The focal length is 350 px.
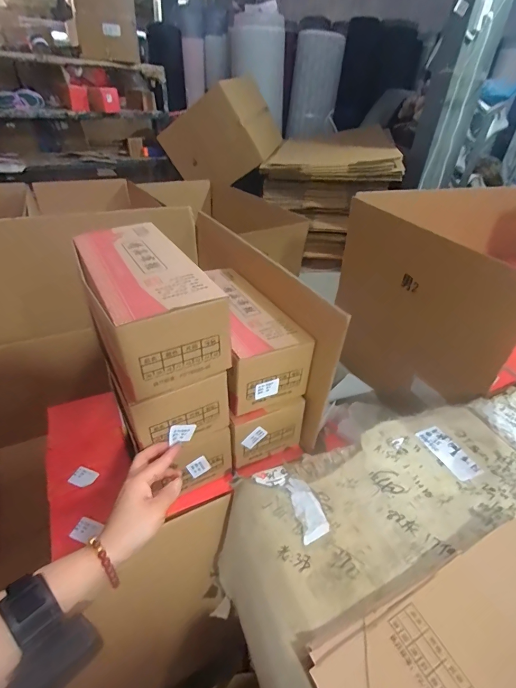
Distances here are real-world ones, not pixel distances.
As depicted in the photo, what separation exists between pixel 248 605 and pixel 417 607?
0.673 feet

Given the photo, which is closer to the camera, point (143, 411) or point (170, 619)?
point (143, 411)

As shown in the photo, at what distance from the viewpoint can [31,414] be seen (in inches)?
38.81

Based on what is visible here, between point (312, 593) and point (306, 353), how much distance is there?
0.306 metres

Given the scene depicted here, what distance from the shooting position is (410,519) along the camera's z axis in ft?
1.635

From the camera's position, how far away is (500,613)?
1.270 ft

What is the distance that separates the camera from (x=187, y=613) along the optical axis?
552 mm

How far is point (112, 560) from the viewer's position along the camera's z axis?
35.1cm

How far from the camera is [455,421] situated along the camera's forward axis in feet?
2.165

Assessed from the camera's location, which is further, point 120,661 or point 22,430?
point 22,430

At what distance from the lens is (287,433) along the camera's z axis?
0.617 m

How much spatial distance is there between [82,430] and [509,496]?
72.3 centimetres

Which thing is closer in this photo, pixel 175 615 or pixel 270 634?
pixel 270 634

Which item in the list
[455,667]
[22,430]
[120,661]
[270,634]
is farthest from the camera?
[22,430]

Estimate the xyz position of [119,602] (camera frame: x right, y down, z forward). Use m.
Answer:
(-0.194, 0.363, 0.498)

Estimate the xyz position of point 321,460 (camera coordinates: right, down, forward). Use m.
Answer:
(0.101, 0.186, 0.565)

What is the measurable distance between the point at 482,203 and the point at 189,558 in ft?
4.744

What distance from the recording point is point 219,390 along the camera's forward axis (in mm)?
484

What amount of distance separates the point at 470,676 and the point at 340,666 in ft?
0.421

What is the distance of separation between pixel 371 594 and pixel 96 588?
0.360 metres

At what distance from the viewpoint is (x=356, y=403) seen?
109.4 centimetres

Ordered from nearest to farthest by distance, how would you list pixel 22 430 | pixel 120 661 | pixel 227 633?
pixel 120 661 → pixel 227 633 → pixel 22 430

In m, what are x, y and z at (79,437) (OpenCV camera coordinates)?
(-0.330, 0.172, 0.653)
